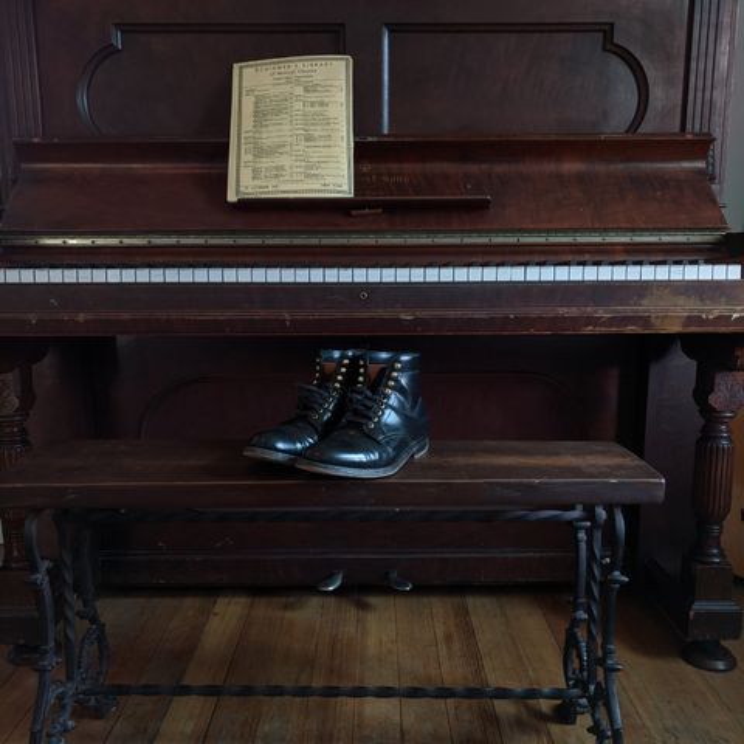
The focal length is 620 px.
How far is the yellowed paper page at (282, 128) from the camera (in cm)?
140.0
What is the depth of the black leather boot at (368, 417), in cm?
97.9
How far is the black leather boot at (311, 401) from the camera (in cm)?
102.0
